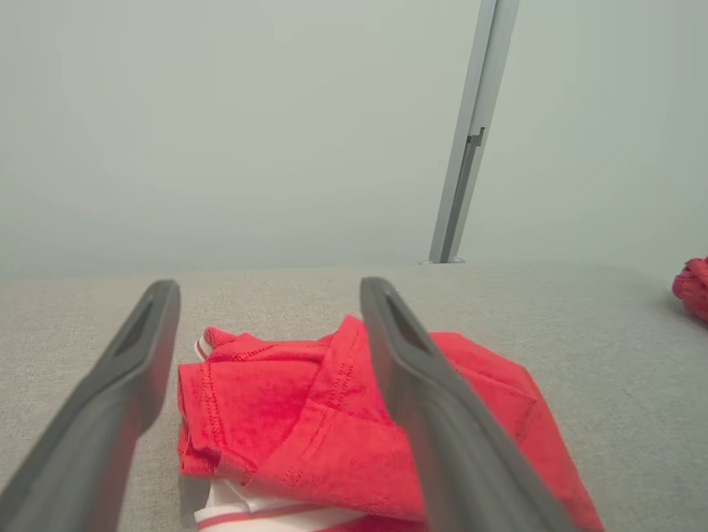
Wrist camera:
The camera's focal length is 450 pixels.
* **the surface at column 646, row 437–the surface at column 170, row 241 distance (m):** 0.664
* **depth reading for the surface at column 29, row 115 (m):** 0.581
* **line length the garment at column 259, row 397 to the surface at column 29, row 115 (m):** 0.610
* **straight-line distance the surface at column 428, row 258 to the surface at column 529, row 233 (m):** 0.231
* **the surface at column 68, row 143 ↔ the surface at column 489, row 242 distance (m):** 0.802
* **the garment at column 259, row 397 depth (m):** 0.241
